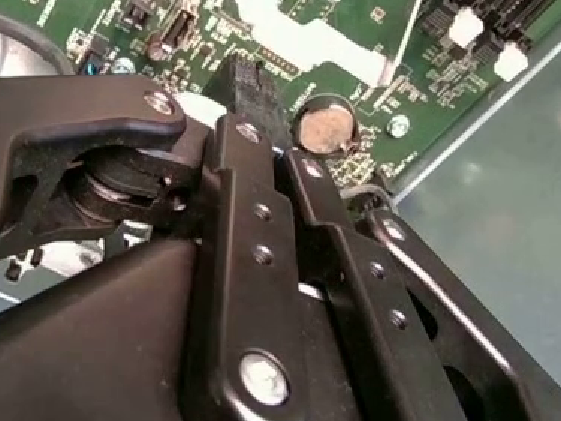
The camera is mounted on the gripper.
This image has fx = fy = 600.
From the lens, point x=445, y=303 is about 11.8 centimetres away.
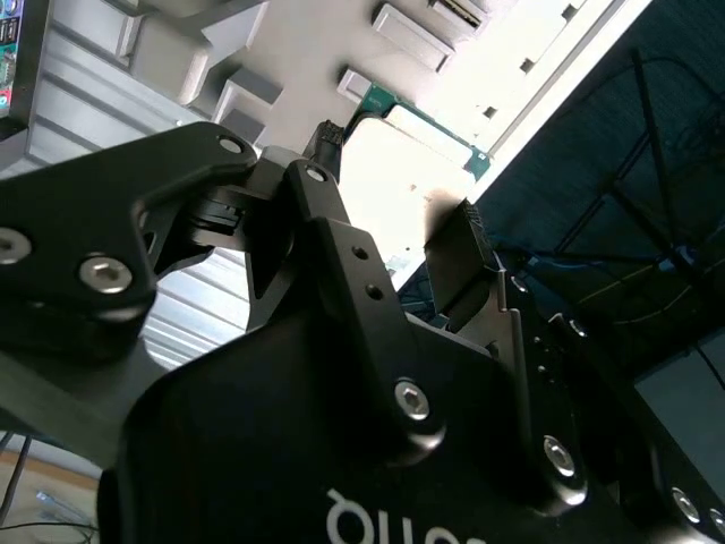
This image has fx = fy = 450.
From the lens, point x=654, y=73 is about 107.2 centimetres away.
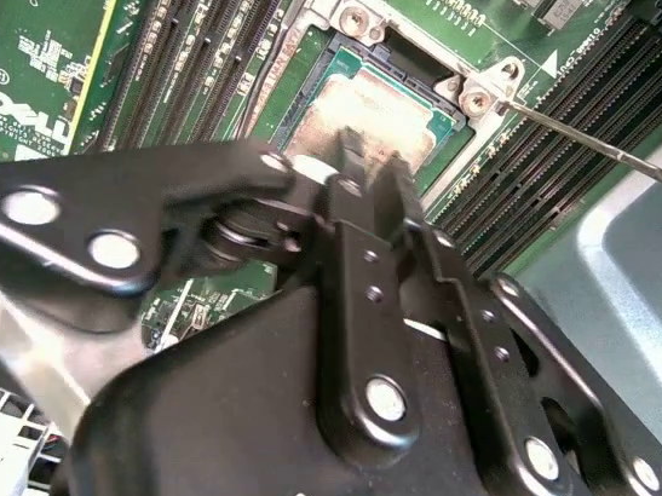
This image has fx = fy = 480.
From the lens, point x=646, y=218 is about 16.8 centimetres away.
